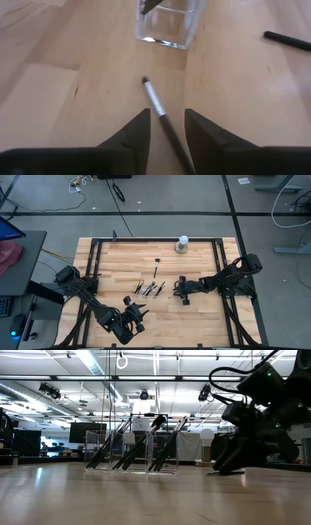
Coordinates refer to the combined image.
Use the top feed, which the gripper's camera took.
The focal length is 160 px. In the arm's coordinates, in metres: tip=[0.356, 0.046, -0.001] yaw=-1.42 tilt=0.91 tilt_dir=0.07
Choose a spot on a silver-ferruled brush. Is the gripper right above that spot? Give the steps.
Silver-ferruled brush: pixel (155, 103)
Going straight down, the gripper lands at: (166, 122)
Error right in the picture ≈ -0.008 m
Error up in the picture ≈ 0.015 m
Picture right, in the arm's axes = (cos(yaw), sin(yaw)) = (cos(-1.42), sin(-1.42)) = (0.150, -0.989)
Picture up, in the arm's axes = (-sin(yaw), cos(yaw)) = (0.989, 0.150)
Move = error right · picture right + error up · picture up = -0.008 · (0.150, -0.989) + 0.015 · (0.989, 0.150) = (0.014, 0.010) m
Target = tip + move = (0.356, 0.046) + (0.014, 0.010) = (0.370, 0.056) m
Distance to move = √(0.014² + 0.010²) = 0.017 m
Lined up (within 0.02 m)? 0.017 < 0.02, so yes
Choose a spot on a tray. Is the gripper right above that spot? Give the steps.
Tray: pixel (167, 24)
Going straight down, the gripper lands at: (166, 122)
Error right in the picture ≈ 0.006 m
Error up in the picture ≈ 0.113 m
Picture right, in the arm's axes = (cos(yaw), sin(yaw)) = (cos(-1.42), sin(-1.42)) = (0.150, -0.989)
Picture up, in the arm's axes = (-sin(yaw), cos(yaw)) = (0.989, 0.150)
Move = error right · picture right + error up · picture up = 0.006 · (0.150, -0.989) + 0.113 · (0.989, 0.150) = (0.113, 0.011) m
Target = tip + move = (0.356, 0.046) + (0.113, 0.011) = (0.469, 0.057) m
Distance to move = √(0.113² + 0.011²) = 0.114 m
Lined up (within 0.02 m)? 0.114 ≥ 0.02, so no
